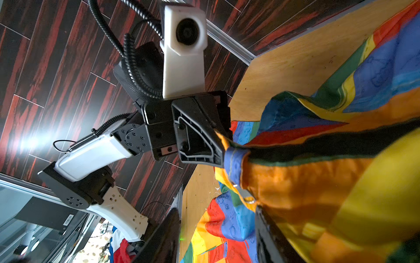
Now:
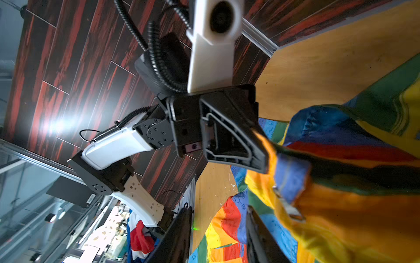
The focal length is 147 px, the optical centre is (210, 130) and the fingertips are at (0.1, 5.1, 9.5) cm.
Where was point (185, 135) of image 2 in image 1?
[159, 138]
